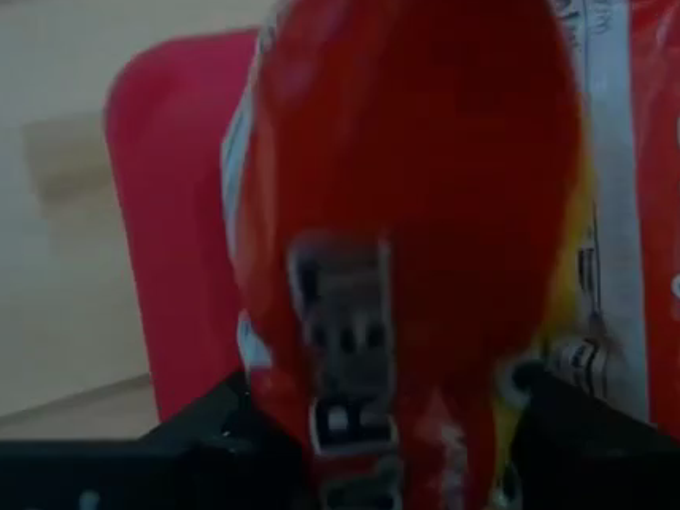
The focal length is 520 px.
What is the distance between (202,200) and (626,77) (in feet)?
0.28

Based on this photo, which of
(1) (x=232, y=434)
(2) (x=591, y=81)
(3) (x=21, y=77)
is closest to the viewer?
(1) (x=232, y=434)

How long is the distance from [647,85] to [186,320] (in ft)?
0.33

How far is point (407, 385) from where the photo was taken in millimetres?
60

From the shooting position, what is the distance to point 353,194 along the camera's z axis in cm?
5.3

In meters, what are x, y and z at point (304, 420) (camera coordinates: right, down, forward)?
(-0.004, 0.020, 0.061)

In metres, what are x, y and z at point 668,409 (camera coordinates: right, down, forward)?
(0.058, 0.027, 0.091)

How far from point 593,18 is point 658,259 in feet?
0.14

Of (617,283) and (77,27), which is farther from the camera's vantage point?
(77,27)

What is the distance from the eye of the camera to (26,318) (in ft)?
0.54

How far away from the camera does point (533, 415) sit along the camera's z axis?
6.6 centimetres

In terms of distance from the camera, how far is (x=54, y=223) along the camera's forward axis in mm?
168

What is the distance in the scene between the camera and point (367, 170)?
2.08 inches

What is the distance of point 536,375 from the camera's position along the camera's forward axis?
0.216ft

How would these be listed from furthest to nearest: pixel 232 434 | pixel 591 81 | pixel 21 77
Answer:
pixel 21 77
pixel 591 81
pixel 232 434

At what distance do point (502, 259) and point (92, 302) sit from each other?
0.494 feet

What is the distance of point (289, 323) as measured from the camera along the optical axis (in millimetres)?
58

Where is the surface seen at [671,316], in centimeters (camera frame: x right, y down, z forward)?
(5.9, 1.1, 9.1)

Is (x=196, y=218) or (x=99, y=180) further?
(x=99, y=180)

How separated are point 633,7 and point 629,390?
0.222ft

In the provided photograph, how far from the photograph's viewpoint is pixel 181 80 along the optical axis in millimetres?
110

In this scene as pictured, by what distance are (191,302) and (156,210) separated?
0.02 m
